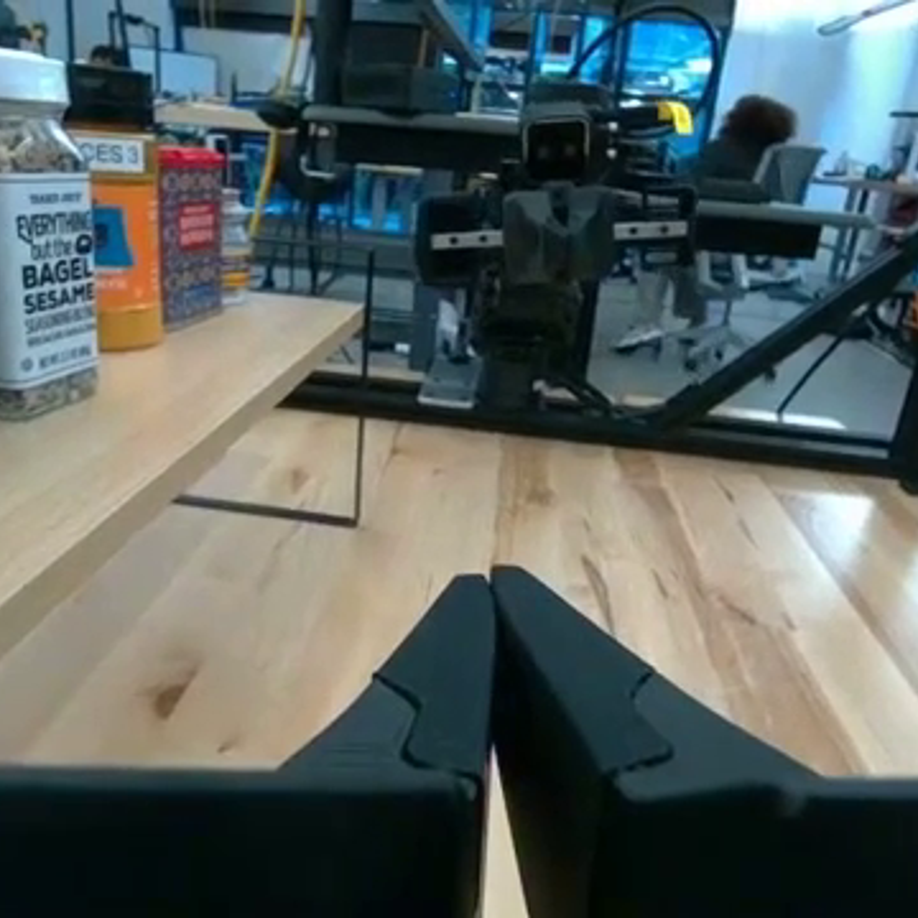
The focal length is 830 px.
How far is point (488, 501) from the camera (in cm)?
60.8
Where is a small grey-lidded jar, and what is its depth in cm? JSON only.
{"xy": [14, 151], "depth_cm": 23.5}
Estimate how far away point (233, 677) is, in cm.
38.9
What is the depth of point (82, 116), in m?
0.312
